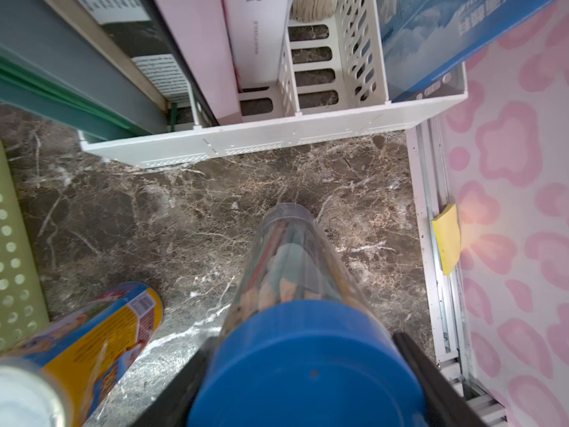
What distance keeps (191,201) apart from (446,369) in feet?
1.363

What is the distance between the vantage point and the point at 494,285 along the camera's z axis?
31.3 centimetres

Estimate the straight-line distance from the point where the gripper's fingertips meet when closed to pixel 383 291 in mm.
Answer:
247

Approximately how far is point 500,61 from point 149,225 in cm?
43.5

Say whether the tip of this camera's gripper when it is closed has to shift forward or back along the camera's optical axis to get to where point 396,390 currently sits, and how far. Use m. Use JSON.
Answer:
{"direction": "back", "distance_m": 0.034}

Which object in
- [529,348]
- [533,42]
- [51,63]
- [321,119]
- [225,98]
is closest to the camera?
[51,63]

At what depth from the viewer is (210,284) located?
284mm

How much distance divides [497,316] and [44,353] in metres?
0.476

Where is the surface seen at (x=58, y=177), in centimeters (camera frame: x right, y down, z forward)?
(-23.4, -3.5, 26.6)

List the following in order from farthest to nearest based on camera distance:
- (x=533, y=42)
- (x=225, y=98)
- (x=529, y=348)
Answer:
1. (x=529, y=348)
2. (x=533, y=42)
3. (x=225, y=98)

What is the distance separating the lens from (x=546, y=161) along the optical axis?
0.761ft

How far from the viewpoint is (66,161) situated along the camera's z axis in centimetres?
26.6

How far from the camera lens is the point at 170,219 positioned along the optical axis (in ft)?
0.909

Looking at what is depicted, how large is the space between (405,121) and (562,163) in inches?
6.16

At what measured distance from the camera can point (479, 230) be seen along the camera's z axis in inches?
12.67

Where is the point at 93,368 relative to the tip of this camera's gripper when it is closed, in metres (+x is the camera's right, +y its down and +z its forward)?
(-0.135, 0.046, 0.075)

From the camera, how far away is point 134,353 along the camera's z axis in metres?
0.222

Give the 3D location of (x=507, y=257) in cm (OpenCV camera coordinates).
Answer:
(29.0, 5.3, 28.9)

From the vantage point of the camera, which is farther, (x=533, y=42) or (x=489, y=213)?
(x=489, y=213)

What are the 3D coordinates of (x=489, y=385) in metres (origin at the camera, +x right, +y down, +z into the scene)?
(0.317, 0.247, 0.345)

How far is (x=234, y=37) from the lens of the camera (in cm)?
18.5

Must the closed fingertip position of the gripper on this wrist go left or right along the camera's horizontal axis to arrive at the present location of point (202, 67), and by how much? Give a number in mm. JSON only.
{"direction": "left", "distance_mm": 50}

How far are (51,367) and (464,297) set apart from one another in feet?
1.569

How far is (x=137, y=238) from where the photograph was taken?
27.5cm

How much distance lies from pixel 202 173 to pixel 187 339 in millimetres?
178

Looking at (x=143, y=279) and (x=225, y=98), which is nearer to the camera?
(x=225, y=98)

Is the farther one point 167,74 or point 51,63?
point 167,74
